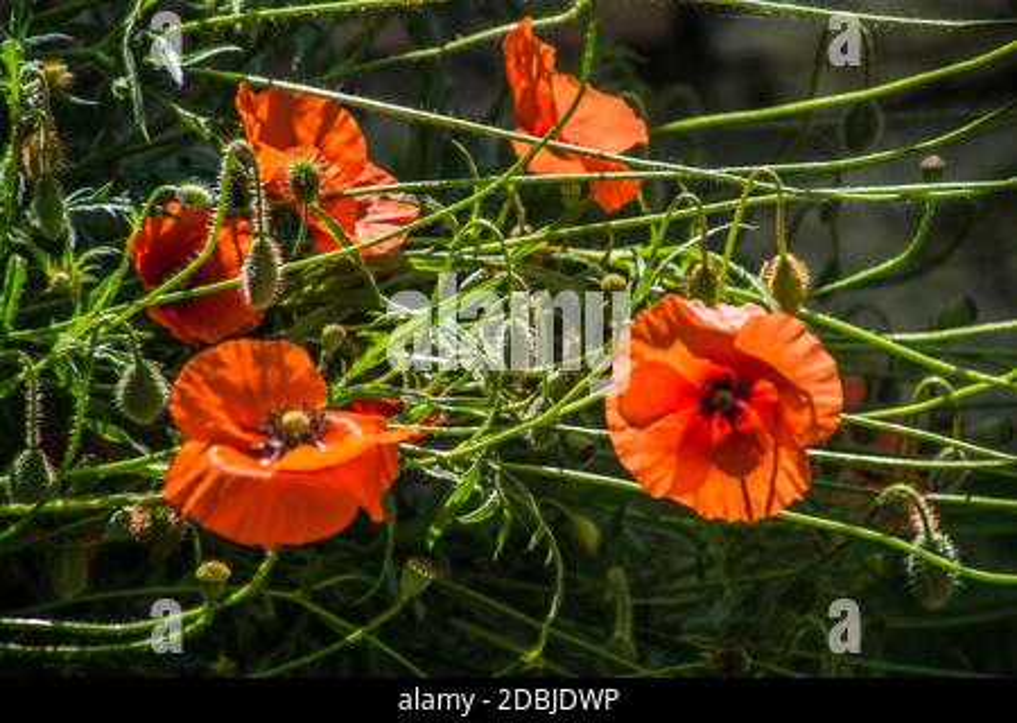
### How long is the hairy flower bud near column 263, row 272?
[A] 2.0 cm
[B] 11.8 cm
[C] 3.6 cm
[D] 6.6 cm
[A] 2.0 cm

### In the real world, how wide is the orange-red poppy flower near column 272, row 448?
[A] 6.3 cm
[B] 3.0 cm
[A] 6.3 cm

### Determine the length of the poppy petal near column 265, row 495.
[A] 5.9 cm
[B] 9.4 cm
[C] 14.9 cm
[A] 5.9 cm

### Tell me how wide the hairy flower bud near column 263, row 272 is.
[A] 1.1 cm
[B] 5.2 cm
[C] 2.4 cm
[A] 1.1 cm

### The orange-red poppy flower near column 272, row 448 — depth?
[A] 92.4 cm
[B] 150.3 cm
[A] 92.4 cm

